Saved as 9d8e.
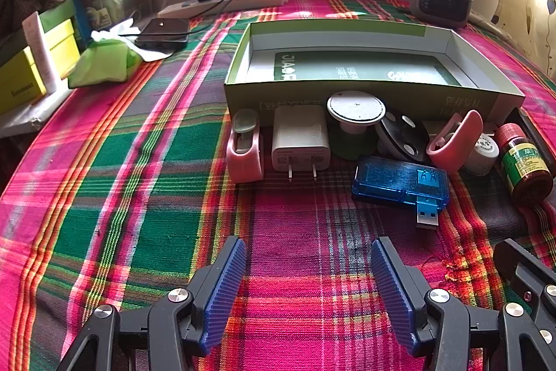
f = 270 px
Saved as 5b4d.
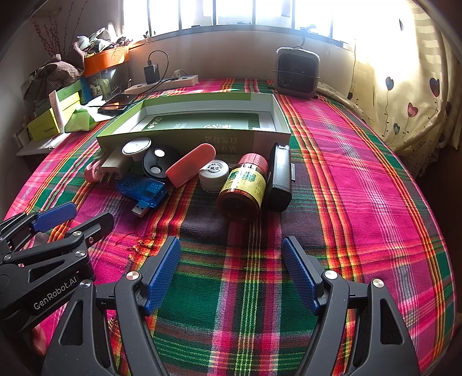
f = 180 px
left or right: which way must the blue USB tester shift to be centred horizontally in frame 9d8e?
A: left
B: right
A
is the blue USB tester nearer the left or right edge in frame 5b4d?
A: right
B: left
B
